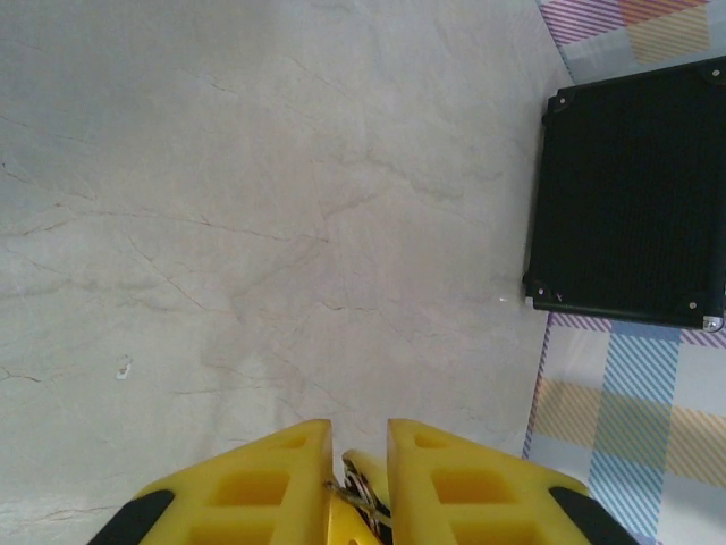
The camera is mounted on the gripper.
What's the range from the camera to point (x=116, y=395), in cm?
Close to 23.0cm.
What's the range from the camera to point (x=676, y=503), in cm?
Close to 57.1cm.
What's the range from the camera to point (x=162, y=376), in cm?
Close to 24.7cm.
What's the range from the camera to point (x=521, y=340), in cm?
Close to 61.1cm.
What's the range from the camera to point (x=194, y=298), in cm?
Close to 25.9cm.
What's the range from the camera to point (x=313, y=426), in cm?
Close to 8.5cm.
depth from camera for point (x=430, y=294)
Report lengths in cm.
Maybe 43.9cm.
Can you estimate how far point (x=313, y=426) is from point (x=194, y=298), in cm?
Looks like 19.4cm.
